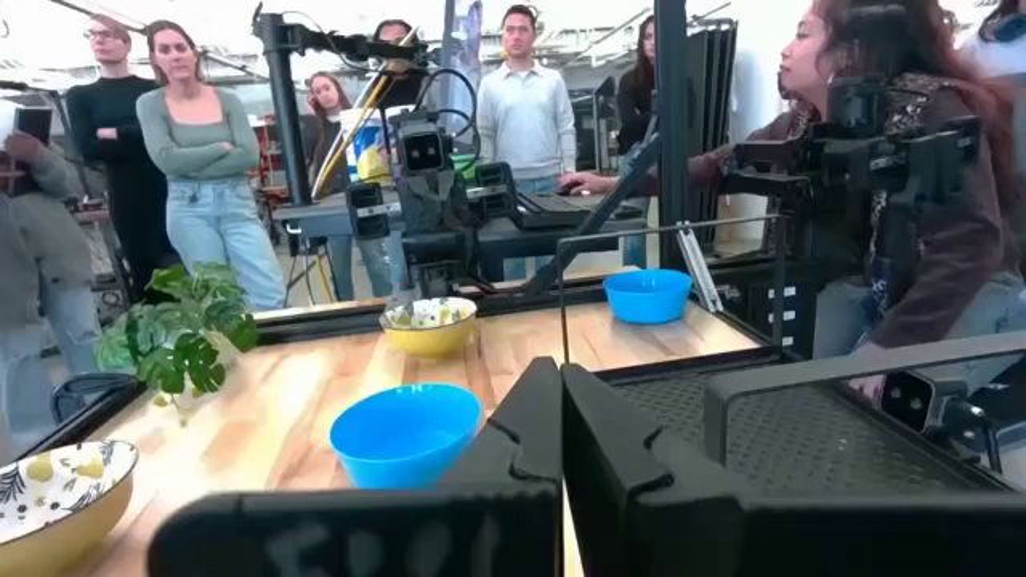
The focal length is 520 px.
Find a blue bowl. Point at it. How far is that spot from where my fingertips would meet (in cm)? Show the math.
Where the fingertips would meet: pixel (565, 384), depth: about 11.0 cm
Blue bowl: pixel (646, 294), depth: about 80.2 cm
Forward = object depth - fingertip depth = 80.2 - 11.0 = 69.2 cm
Right of the fingertips: about 18.9 cm
Down from the fingertips: about -1.8 cm
Straight-line distance = sqrt(forward^2 + right^2 + down^2) = sqrt(69.2^2 + 18.9^2 + (-1.8)^2) = 71.8 cm
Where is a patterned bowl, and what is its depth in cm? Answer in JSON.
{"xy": [66, 488], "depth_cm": 38.6}
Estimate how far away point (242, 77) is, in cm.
315.0
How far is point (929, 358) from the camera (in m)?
0.22
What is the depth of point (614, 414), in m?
0.08
